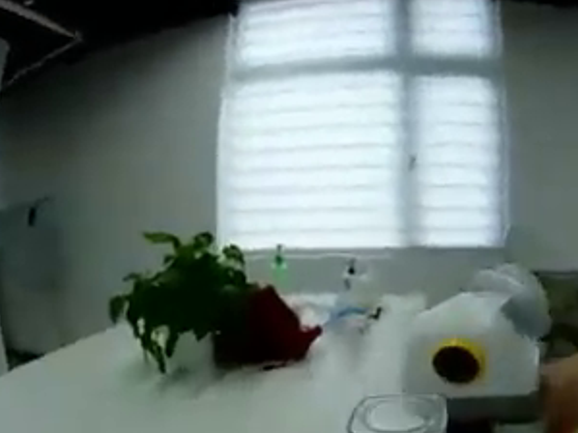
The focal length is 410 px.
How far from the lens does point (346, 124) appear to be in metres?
2.50

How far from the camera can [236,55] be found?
2712mm

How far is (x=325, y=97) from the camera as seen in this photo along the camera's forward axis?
99.90 inches

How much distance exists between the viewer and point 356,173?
2477mm

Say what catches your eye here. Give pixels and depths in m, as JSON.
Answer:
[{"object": "potted plant", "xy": [182, 294], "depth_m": 0.925}]

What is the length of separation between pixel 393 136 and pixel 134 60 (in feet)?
6.74

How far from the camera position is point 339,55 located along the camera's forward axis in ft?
8.28

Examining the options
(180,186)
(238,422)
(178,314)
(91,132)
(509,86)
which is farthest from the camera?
(91,132)

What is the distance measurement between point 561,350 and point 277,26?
2.73 meters

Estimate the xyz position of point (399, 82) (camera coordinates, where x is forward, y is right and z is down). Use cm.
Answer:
(241.7, 64.1, -85.6)

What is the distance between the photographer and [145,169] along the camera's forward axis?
2806 millimetres

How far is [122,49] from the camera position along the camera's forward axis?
2938 mm

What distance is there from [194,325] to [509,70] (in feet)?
7.65

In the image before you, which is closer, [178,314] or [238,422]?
[238,422]

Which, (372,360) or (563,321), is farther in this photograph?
(563,321)

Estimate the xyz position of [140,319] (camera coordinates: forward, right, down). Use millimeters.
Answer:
(994, -395, 245)

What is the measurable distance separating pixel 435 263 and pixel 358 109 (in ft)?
3.50

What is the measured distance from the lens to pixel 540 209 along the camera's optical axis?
2136 millimetres
